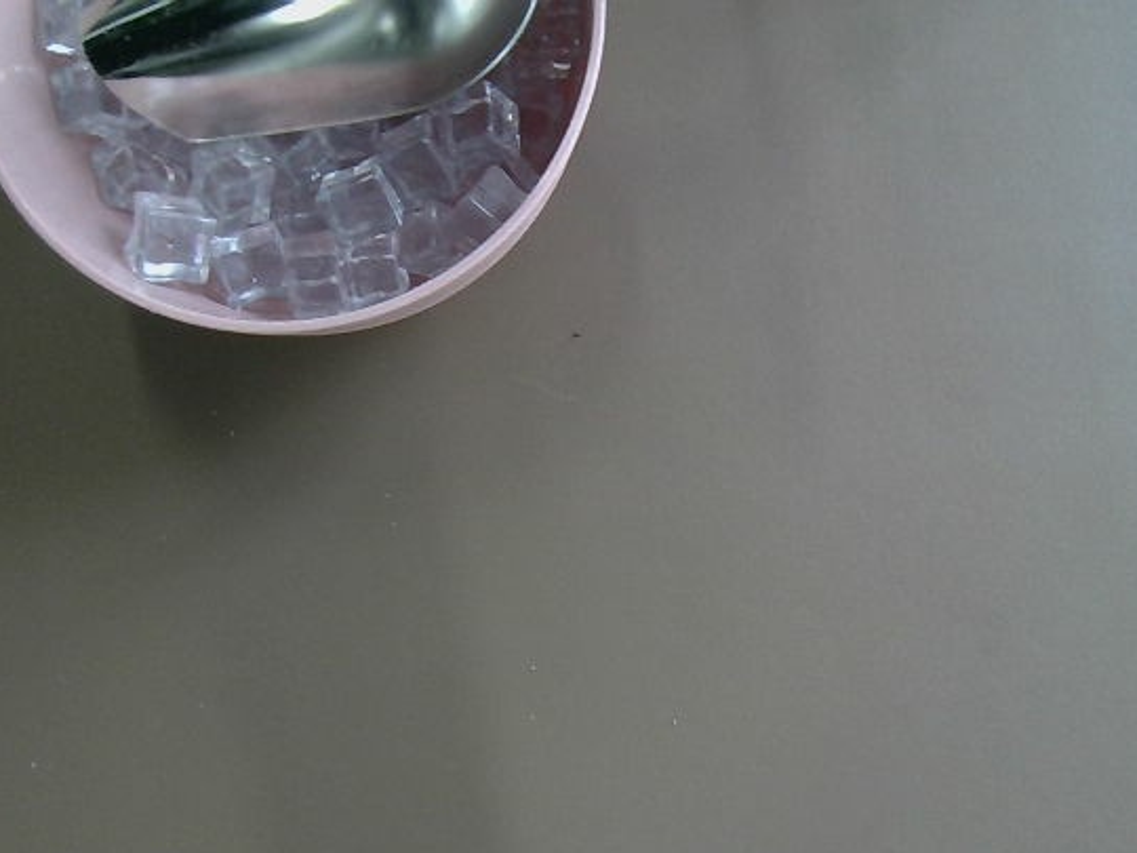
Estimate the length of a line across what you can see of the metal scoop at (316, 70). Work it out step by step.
Physical size: about 12.6 cm
Endpoints: (97, 70), (489, 70)
Size in the image = 489 - 97 = 392 px
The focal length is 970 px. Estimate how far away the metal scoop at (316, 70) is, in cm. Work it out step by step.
Distance = focal length * physical size / size in the image = 970 * 12.6 / 392 = 31.2 cm
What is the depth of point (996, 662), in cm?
38.1
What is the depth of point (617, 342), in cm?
38.7
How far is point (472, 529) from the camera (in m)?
0.385
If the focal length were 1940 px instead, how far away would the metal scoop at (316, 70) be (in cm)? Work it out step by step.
Distance = focal length * physical size / size in the image = 1940 * 12.6 / 392 = 62.4 cm
